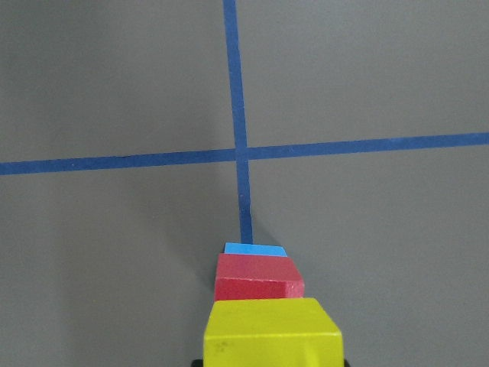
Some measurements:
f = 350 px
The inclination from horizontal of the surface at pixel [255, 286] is 6°.
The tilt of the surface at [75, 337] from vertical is 90°.
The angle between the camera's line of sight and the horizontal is 85°.
